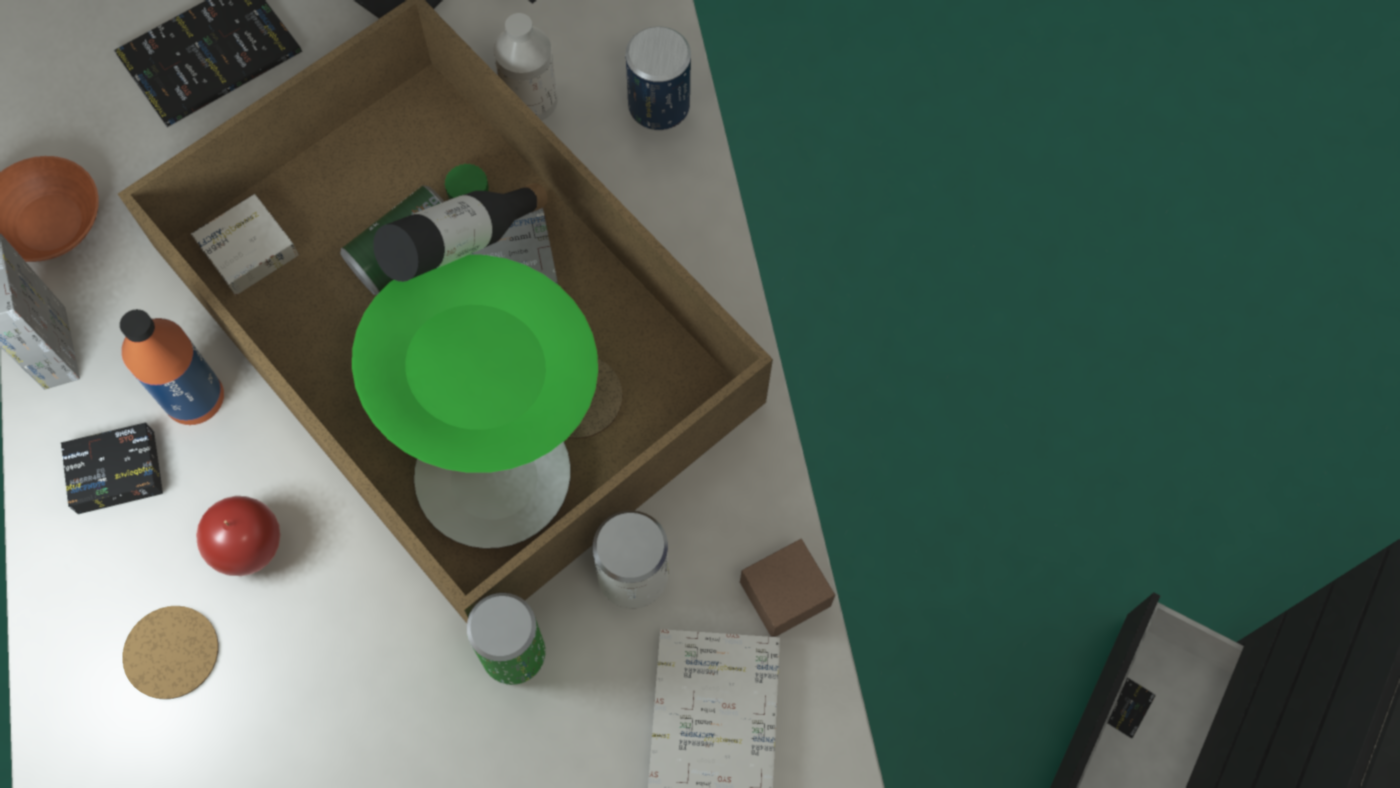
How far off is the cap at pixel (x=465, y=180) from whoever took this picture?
Close to 1.71 m.
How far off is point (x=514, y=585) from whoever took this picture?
Close to 1.47 m.
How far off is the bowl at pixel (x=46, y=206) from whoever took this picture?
Close to 1.70 m.
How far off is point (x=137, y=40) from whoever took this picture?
Close to 1.78 m.
